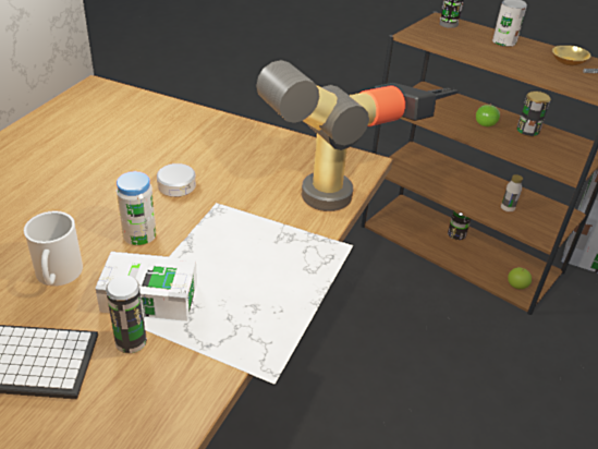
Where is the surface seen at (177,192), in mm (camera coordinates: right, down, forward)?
(-263, -69, 1383)

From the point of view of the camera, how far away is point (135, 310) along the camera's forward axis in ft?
3.289

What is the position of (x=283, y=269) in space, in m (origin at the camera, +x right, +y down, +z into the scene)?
(-0.030, 0.085, 1.239)

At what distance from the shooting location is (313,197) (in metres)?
1.371

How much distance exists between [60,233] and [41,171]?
0.313 m

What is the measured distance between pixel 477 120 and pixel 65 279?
1.406 metres

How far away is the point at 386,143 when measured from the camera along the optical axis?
2946 mm

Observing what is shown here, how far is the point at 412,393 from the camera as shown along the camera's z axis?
1.910 m

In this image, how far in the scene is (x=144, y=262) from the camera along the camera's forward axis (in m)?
1.145

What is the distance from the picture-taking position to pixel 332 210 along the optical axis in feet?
4.532

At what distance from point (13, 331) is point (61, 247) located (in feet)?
0.538

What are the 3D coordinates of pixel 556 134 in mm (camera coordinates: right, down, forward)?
(778, -275, 2080)

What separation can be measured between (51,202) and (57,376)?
488mm

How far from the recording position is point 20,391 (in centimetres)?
97.3

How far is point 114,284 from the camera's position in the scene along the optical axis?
993 mm

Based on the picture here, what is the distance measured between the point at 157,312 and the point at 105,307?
0.308ft

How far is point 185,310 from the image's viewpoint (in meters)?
1.104
